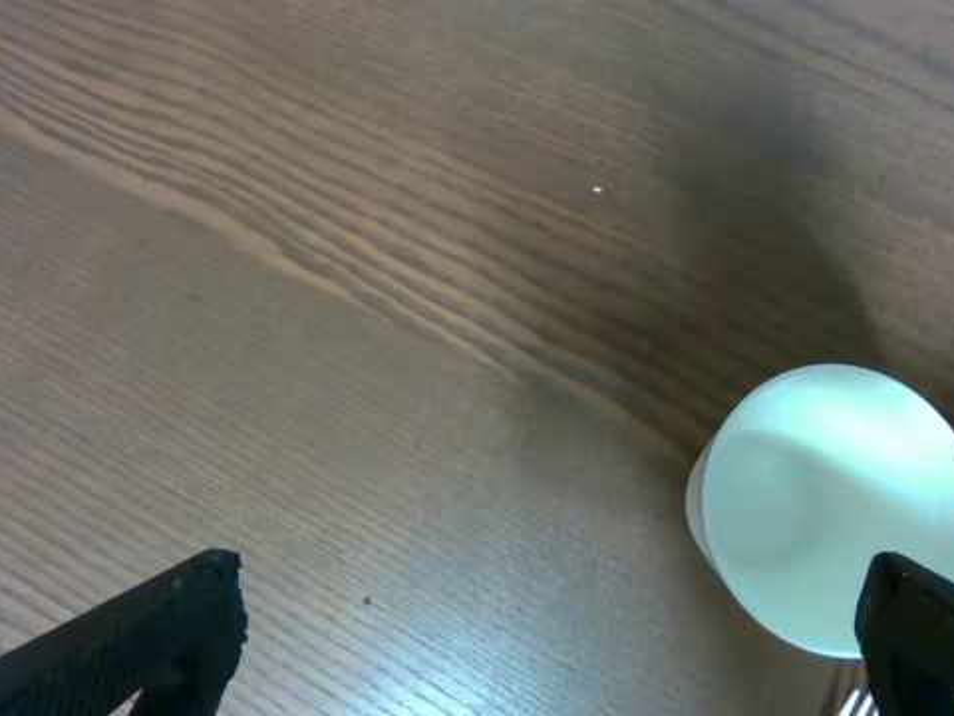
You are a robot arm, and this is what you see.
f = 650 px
L/R of the white cup at (835,480) w.r.t. gripper: Right
range to the white cup at (835,480): 246mm
